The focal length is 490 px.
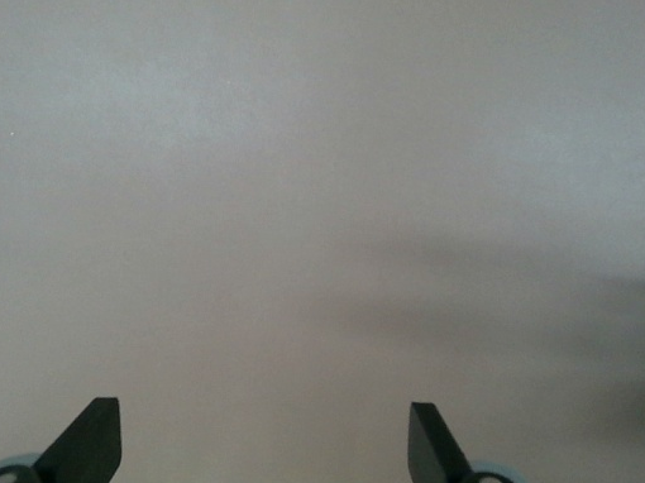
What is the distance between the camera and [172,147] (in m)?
0.609

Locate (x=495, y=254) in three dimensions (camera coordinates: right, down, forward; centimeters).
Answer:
(22.1, 1.7, 64.1)

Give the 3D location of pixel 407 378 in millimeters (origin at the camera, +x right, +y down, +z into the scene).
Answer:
(114, 185, 664)

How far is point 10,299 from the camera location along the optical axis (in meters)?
0.634

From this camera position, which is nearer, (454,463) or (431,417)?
(454,463)

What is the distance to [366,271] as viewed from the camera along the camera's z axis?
640 millimetres

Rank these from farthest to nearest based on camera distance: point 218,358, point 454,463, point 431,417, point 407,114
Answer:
point 218,358
point 407,114
point 431,417
point 454,463

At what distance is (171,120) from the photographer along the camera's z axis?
60.4 cm

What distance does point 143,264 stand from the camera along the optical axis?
632 mm

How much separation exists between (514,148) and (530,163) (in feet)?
0.094

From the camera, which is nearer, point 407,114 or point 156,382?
point 407,114

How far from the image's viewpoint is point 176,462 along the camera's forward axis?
0.676 m

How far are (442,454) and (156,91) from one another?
0.584 m

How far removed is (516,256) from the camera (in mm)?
642

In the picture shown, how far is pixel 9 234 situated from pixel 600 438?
0.842 metres

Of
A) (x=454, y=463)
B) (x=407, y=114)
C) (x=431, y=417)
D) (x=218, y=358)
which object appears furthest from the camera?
(x=218, y=358)

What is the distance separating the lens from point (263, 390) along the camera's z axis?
26.08 inches

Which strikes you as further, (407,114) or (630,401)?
(630,401)

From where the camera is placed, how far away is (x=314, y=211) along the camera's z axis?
0.627 meters

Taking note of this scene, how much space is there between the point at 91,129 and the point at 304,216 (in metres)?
0.291

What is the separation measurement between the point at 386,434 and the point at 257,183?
383 mm

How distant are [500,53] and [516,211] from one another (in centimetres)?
19.4

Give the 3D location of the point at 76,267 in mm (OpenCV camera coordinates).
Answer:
(-326, 34, 630)
